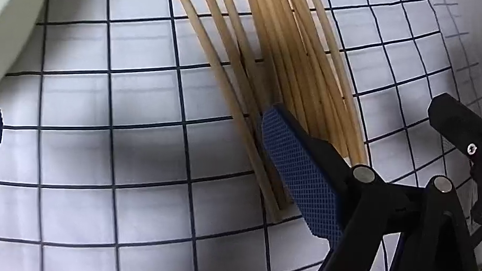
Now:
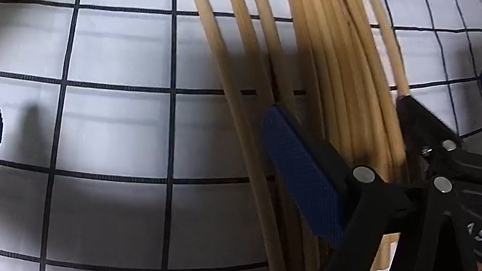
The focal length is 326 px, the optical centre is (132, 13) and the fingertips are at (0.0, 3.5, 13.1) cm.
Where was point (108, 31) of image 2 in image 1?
[130, 35]
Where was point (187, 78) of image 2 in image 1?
[186, 58]
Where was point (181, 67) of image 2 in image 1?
[181, 52]
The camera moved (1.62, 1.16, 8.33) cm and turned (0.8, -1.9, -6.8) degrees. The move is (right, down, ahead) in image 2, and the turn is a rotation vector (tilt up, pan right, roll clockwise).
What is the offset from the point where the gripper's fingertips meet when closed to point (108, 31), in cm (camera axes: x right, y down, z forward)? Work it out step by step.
In image 1: (130, 35)
Lens distortion: small
Corrected for the turn = (130, 35) rotated by (-0.8, 1.9, 6.8) degrees = (138, 40)
Shift in x = 138 - 108 = 30 px
Pixels from centre = 138 - 132 = 6 px
Depth = (focal length × move right - pixels from centre × move ahead) / shift = (326 × 1.62 - 6 × 8.33) / 30 = (528.12 - 49.98) / 30 = 478.14 / 30 = 15.9 cm
Right of the camera = (x - centre x) × depth / focal length = (108 - 132) × 15.9 / 326 = -1.2 cm
Down from the camera = (y - centre y) × depth / focal length = (31 - 13) × 15.9 / 326 = 0.9 cm
From the fingertips = (right, down, depth) - fingertips = (-1.2, 0.9, 15.9) - (0.0, 3.5, 13.1) = (-1.2, -2.6, 2.8) cm
Is that point where the fingertips would close? no
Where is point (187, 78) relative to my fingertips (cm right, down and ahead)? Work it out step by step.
In image 1: (186, 58)
Lens distortion: small
Corrected for the turn = (186, 58) rotated by (-0.8, 1.9, 6.8) degrees = (191, 70)
Shift in y = 70 - 78 = -8 px, too small to triangulate
Depth by eye ≈ 14.0 cm
Right of the camera = (x - centre x) × depth / focal length = (187 - 132) × 14.0 / 326 = 2.4 cm
Down from the camera = (y - centre y) × depth / focal length = (78 - 13) × 14.0 / 326 = 2.8 cm
From the fingertips = (right, down, depth) - fingertips = (2.4, 2.8, 14.0) - (0.0, 3.5, 13.1) = (2.4, -0.7, 0.9) cm
Is that point where the fingertips would close? maybe
